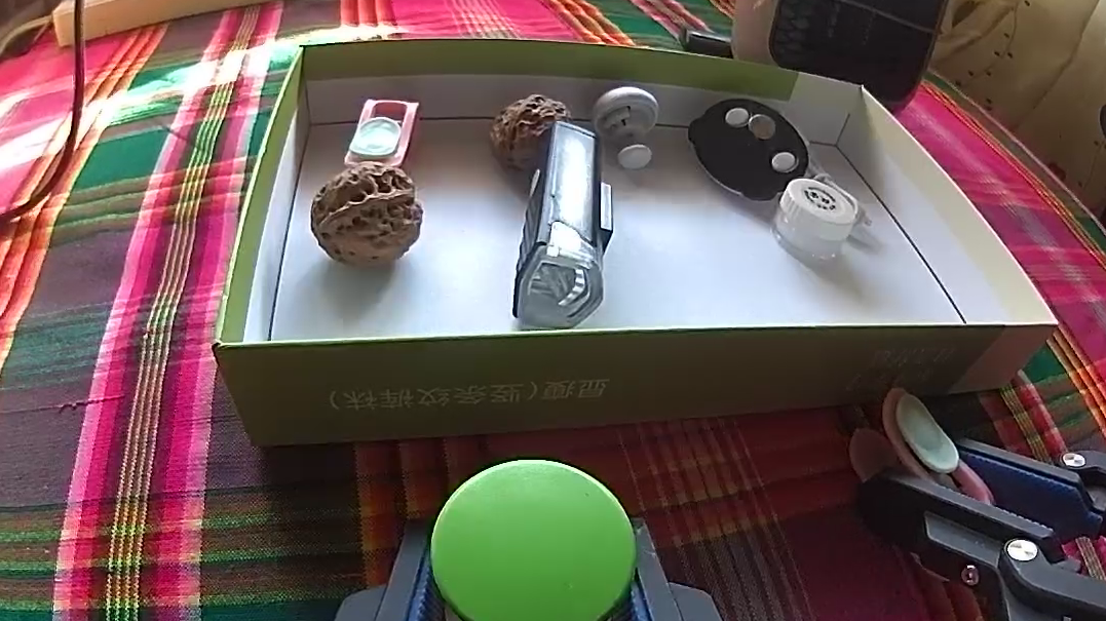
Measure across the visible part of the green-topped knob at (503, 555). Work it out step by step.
Actual size ≈ 3.2 cm
Opposite edges: (435, 521), (613, 610)
Apparent size = √((613 − 435)² + (610 − 521)²) = 199 px
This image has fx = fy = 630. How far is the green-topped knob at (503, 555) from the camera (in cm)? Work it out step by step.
Depth = focal length × actual size ÷ apparent size = 630 × 3.2 ÷ 199 = 10.1 cm
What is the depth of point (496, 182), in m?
0.208
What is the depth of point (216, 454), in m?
0.137
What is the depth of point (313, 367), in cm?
11.8
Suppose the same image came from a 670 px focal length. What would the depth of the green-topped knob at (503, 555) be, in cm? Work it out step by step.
Depth = focal length × actual size ÷ apparent size = 670 × 3.2 ÷ 199 = 10.8 cm
